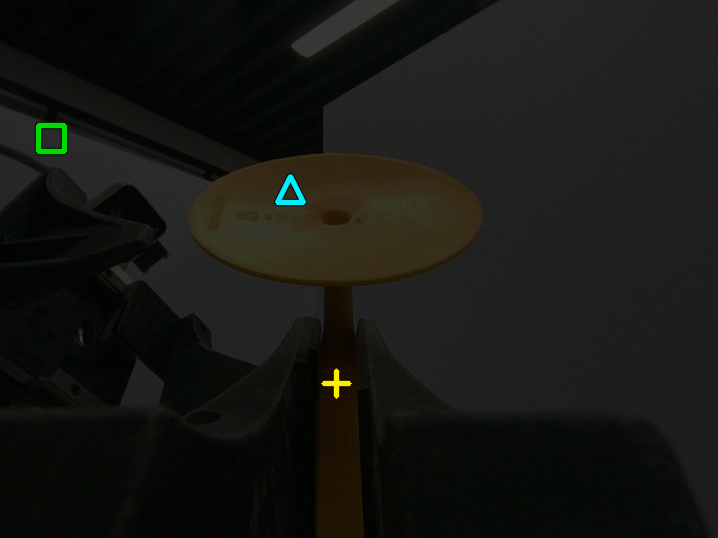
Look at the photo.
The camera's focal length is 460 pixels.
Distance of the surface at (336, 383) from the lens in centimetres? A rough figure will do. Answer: About 12 centimetres.
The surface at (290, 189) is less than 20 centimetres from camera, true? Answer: Yes.
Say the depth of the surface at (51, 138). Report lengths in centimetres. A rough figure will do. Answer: About 65 centimetres.
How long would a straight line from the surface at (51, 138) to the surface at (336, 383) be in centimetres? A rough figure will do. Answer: About 73 centimetres.
